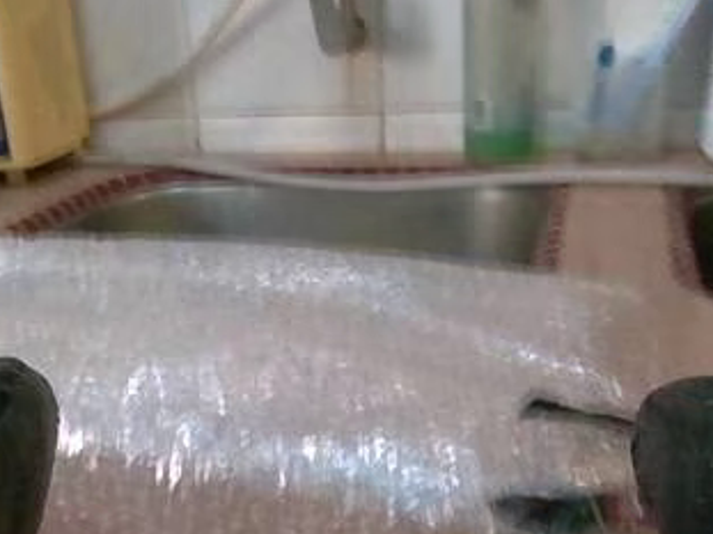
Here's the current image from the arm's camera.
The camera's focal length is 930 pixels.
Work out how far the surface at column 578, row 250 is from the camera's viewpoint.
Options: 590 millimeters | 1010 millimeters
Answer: 590 millimeters
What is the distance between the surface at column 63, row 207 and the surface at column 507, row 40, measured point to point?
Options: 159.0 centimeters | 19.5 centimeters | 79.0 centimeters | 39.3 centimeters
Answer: 39.3 centimeters
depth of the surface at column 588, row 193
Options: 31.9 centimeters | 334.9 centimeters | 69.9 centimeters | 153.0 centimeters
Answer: 69.9 centimeters
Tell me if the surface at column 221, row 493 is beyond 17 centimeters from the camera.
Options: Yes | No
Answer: Yes
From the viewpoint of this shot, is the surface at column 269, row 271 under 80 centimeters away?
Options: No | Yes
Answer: Yes
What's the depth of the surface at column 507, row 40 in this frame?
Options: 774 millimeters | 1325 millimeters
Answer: 774 millimeters
